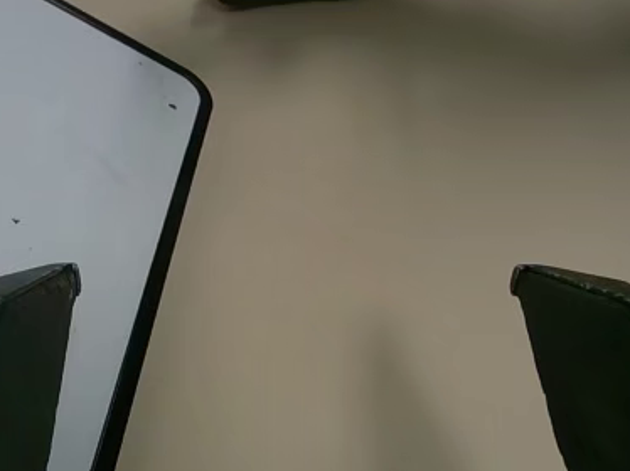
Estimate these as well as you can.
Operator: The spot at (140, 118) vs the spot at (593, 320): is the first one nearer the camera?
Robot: Nope.
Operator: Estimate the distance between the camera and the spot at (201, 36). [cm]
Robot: The depth at the spot at (201, 36) is 28.7 cm.
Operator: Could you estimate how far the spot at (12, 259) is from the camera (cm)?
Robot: The distance from the camera to the spot at (12, 259) is 14.3 cm.
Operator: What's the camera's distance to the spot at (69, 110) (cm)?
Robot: The range from the camera to the spot at (69, 110) is 18.8 cm.
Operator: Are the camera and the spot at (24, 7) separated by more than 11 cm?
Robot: Yep.
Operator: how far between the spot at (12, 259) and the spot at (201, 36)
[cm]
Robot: A straight line from the spot at (12, 259) to the spot at (201, 36) would be 17.3 cm long.
